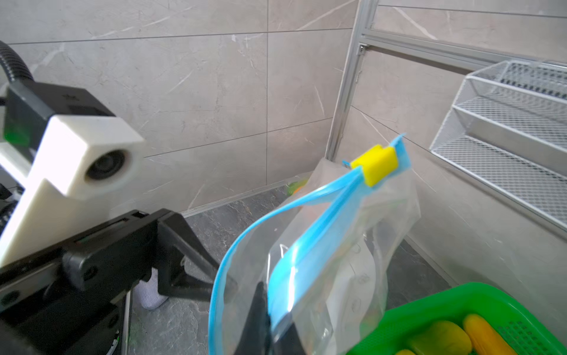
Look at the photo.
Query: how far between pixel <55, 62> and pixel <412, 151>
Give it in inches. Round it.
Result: About 32 inches
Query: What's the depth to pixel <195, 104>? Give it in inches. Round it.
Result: About 20 inches
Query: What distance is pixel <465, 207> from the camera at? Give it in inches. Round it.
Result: About 18 inches
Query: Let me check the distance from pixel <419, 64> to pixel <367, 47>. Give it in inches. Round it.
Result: About 7 inches
